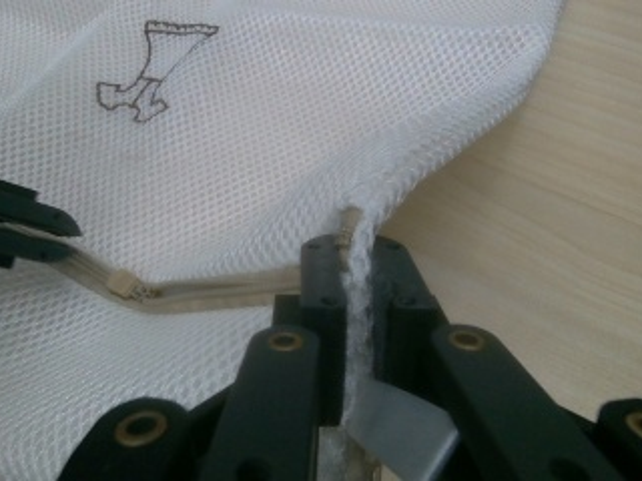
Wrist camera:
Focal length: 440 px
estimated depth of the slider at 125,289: 17.9 centimeters
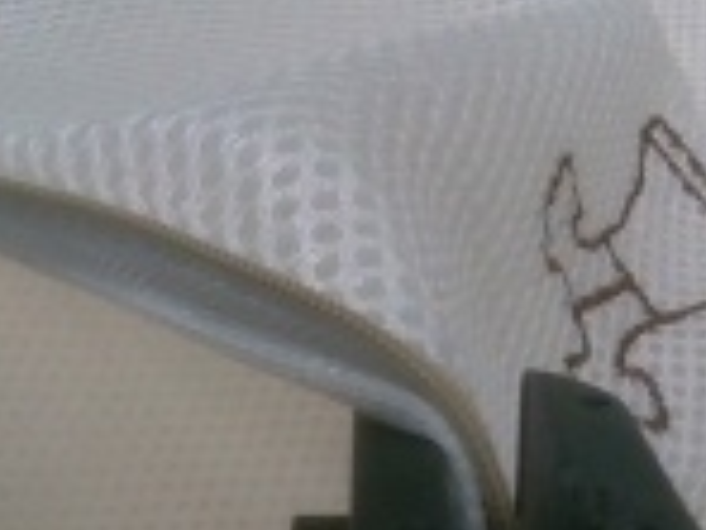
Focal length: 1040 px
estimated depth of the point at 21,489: 18.8 centimeters
